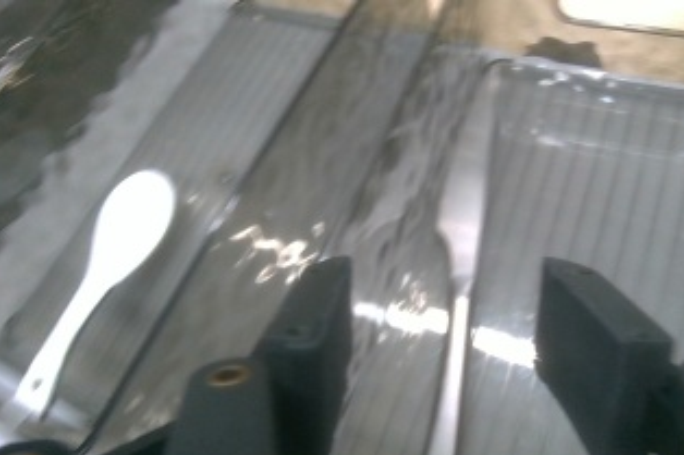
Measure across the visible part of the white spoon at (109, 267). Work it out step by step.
Actual span ~ 12.9 cm
Opposite edges: (33, 419), (157, 172)
Apparent span = sqrt((157 - 33)**2 + (419 - 172)**2) = 276 px
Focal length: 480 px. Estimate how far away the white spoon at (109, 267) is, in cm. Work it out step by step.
Distance = focal length * actual span / apparent span = 480 * 12.9 / 276 = 22.4 cm
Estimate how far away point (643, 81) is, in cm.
24.0
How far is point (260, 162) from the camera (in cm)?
17.0
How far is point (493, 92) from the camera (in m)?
0.256
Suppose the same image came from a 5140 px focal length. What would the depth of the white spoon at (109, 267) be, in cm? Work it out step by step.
Distance = focal length * actual span / apparent span = 5140 * 12.9 / 276 = 240.2 cm
